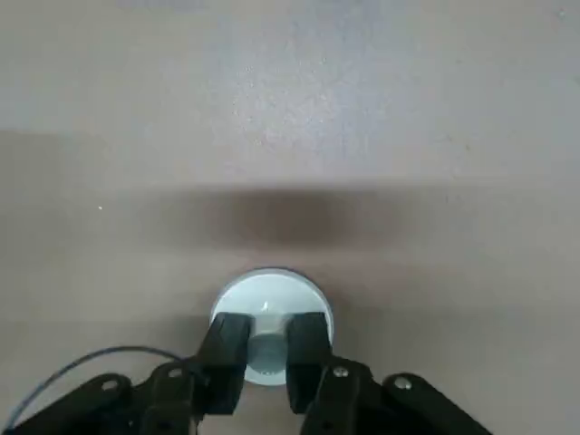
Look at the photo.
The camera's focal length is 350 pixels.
If I drew a straight line from the spot at <532, 76> to the spot at <42, 217>, how long would it be in mm? Number only.
244
please estimate depth for the spot at <398, 217>
(Unit: mm) Number only.
169
depth of the spot at <42, 217>
(Unit: mm) Number only.
174
Is the camera more than 400 millimeters away from the spot at <532, 76>?
Nope
Find the depth of the spot at <457, 352>. (Unit: mm) Number only.
179
Give me the depth of the spot at <548, 84>. (Unit: mm) Number only.
158
